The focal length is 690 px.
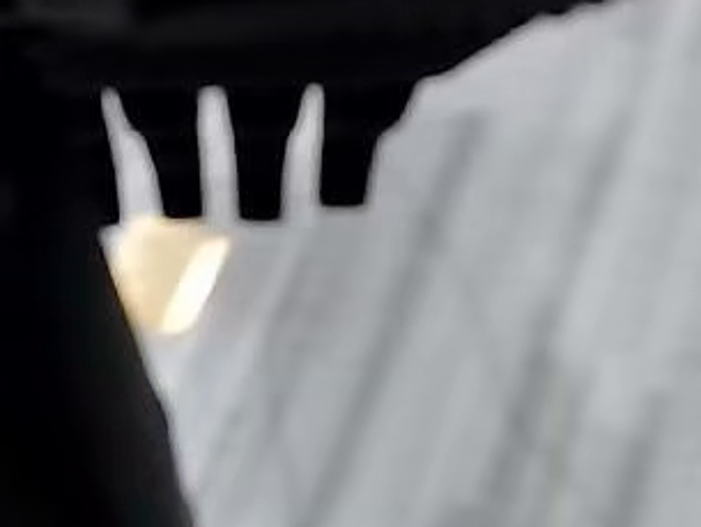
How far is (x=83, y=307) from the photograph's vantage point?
0.064 m

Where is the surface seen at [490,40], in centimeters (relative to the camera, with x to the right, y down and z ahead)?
(1.5, -2.4, 7.7)

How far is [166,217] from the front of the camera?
0.135m

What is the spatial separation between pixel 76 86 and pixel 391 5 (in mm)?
33

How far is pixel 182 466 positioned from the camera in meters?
0.841

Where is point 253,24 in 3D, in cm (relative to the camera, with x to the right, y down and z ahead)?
(-0.9, -2.2, 6.1)

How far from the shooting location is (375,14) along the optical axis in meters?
0.064

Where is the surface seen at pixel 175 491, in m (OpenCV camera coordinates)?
(-0.023, 0.030, 0.091)

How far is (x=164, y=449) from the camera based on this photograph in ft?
0.290

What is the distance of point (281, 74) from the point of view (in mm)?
75

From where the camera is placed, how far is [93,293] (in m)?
0.065

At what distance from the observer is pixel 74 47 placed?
2.28 inches

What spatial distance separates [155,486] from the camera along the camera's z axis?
8.1cm
